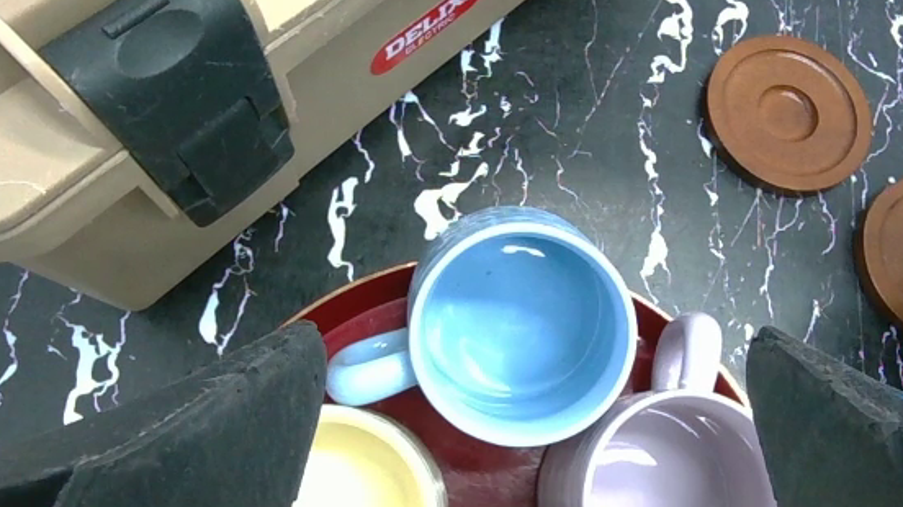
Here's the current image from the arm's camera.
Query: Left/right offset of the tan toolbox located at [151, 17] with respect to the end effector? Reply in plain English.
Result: The sideways correction needed to align the end effector with the tan toolbox located at [151, 17] is 103 mm left.
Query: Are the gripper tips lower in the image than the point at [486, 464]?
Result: No.
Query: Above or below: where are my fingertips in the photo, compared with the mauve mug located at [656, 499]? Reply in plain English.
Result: In the photo, the fingertips are above the mauve mug located at [656, 499].
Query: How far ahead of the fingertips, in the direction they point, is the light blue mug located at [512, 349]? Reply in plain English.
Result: Measured along the approach axis, the fingertips are short of the light blue mug located at [512, 349] by 103 mm.
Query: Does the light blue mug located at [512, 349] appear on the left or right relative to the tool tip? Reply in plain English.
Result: Aligning the TCP with the light blue mug located at [512, 349] requires a shift to the left.
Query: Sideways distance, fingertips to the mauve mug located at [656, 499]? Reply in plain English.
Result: The left/right gap between the gripper fingers and the mauve mug located at [656, 499] measures 57 mm right.
